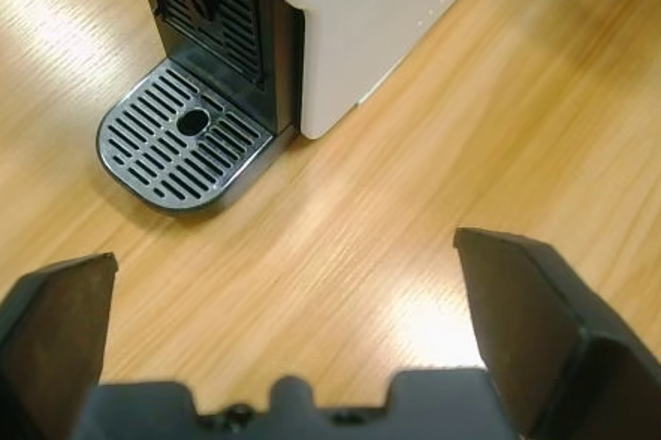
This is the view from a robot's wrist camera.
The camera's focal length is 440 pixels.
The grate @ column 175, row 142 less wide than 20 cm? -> Yes
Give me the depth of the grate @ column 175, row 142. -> Around 9.5 in
